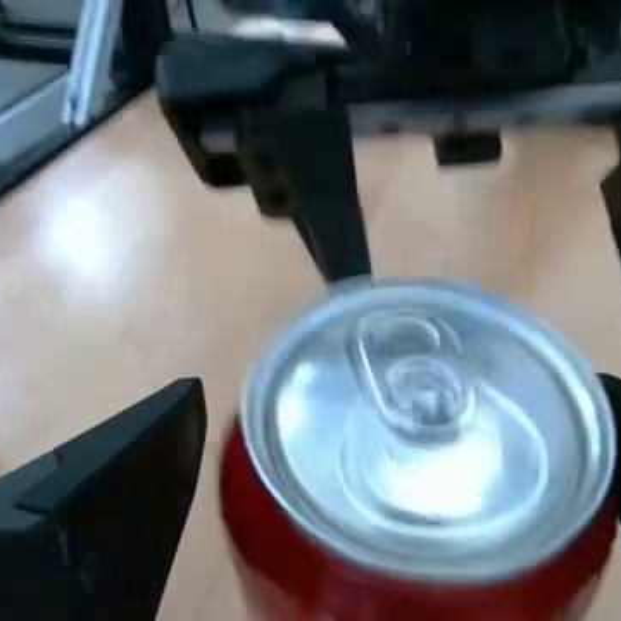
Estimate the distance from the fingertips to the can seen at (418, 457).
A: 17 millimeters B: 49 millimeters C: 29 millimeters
C

